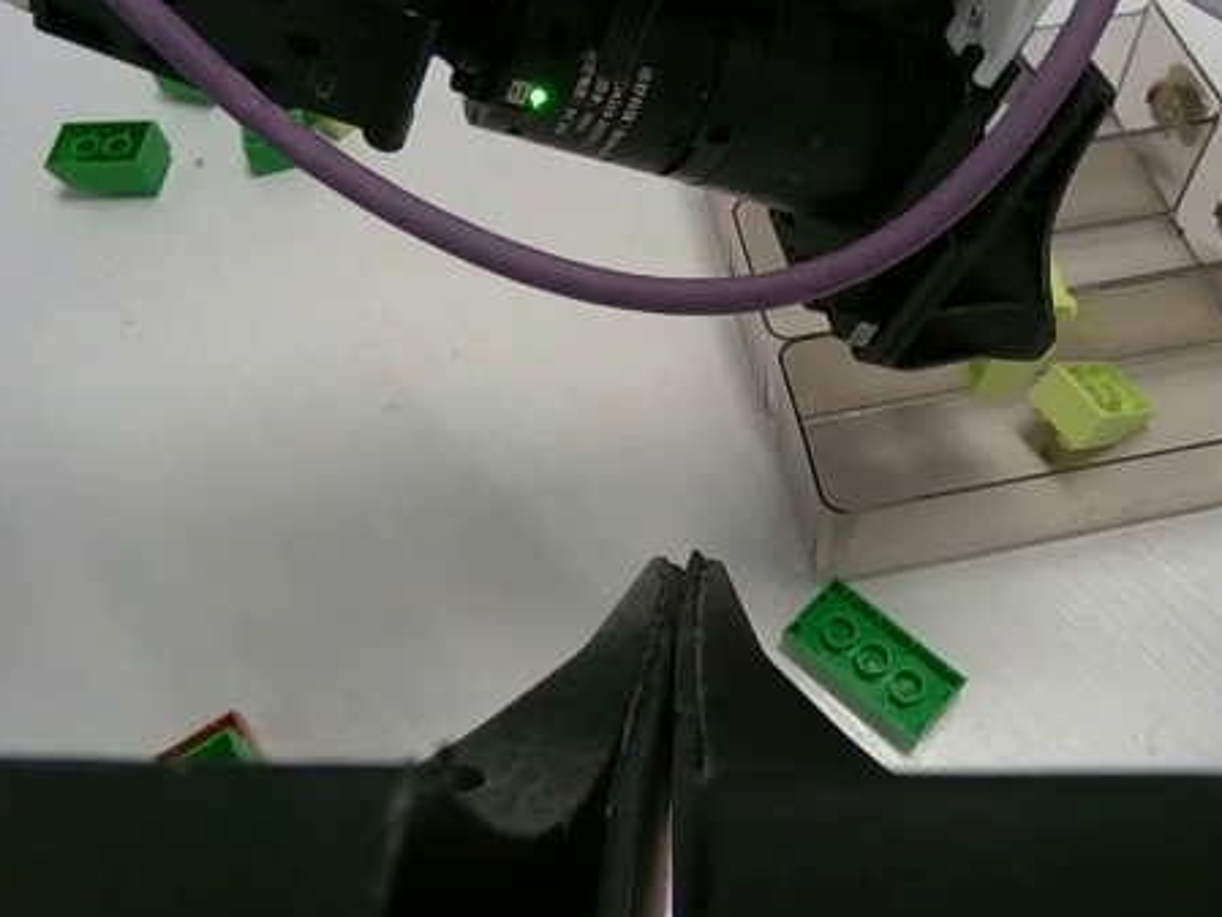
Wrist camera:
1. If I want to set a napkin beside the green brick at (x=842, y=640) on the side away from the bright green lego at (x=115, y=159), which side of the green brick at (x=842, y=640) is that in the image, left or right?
Right
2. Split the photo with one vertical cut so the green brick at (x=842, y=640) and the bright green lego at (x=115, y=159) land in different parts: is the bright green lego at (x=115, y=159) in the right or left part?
Left
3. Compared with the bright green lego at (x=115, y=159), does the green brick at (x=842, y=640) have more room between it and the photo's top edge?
Yes
